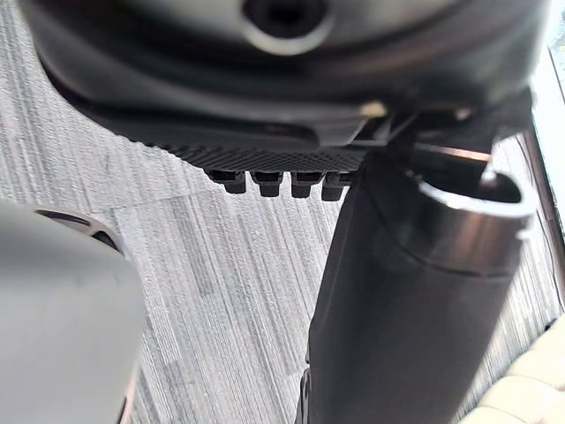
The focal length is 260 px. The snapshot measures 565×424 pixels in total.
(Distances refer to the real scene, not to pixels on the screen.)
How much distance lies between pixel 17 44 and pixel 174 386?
709 mm

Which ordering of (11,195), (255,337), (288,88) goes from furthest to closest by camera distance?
(255,337) > (11,195) > (288,88)

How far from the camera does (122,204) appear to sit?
512mm

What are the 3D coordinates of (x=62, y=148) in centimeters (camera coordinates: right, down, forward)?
(-42.2, -14.0, 47.6)

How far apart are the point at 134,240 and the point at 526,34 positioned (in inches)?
23.44

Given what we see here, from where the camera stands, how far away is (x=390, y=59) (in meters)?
0.038

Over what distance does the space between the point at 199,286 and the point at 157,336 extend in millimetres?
120

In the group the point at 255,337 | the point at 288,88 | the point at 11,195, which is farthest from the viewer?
the point at 255,337

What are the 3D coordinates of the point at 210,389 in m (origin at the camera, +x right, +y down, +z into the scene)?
(-0.179, 0.350, 0.565)

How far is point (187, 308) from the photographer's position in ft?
1.821

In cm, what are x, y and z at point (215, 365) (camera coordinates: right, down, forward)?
(-17.0, 30.4, 57.4)

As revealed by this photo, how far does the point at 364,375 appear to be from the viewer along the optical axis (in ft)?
0.173

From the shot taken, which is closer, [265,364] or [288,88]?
[288,88]

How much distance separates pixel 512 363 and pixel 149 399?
1050 mm

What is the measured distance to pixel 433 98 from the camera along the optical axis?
4.2cm

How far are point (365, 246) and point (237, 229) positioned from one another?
0.585 metres

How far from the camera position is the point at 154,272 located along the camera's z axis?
53.1 centimetres

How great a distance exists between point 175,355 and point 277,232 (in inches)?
13.48

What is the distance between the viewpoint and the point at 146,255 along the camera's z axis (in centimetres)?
52.6

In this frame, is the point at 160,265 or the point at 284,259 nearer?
the point at 160,265

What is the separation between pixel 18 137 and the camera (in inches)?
17.69

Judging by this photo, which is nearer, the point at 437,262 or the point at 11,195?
the point at 437,262

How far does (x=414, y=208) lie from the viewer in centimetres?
4.3
